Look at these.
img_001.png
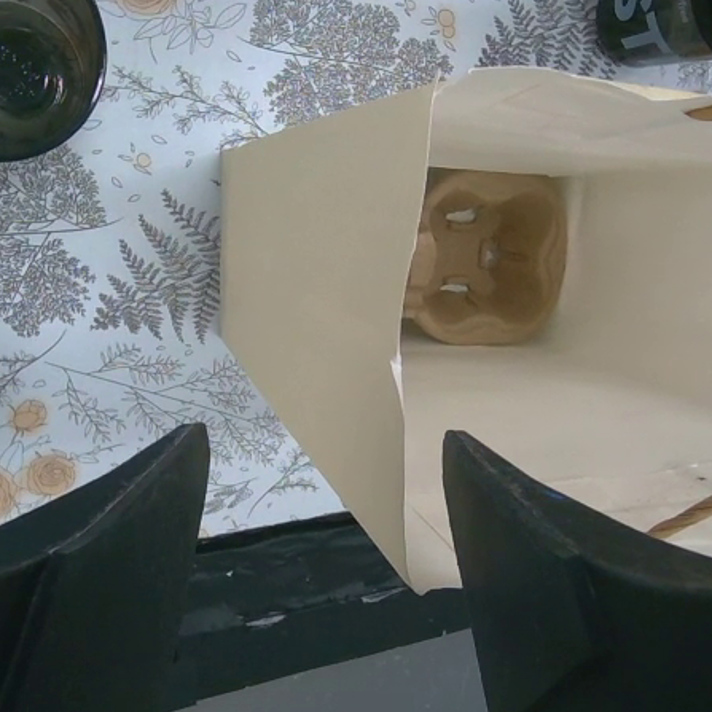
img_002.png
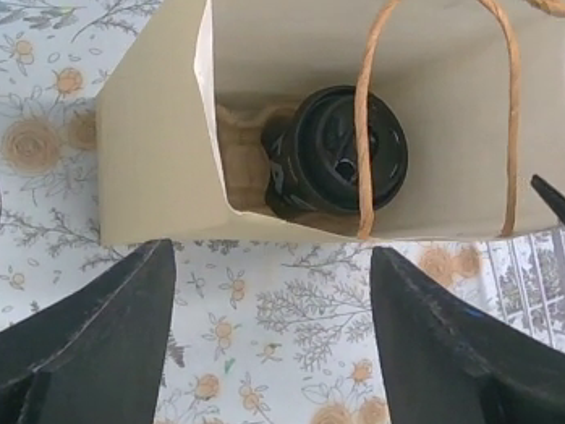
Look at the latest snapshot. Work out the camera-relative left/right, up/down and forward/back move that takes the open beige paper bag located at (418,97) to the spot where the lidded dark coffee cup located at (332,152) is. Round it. 6 cm left, then 4 cm down, then 2 cm back
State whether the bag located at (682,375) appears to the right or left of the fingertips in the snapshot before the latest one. right
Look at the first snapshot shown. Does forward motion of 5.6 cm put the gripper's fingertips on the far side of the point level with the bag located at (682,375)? nope
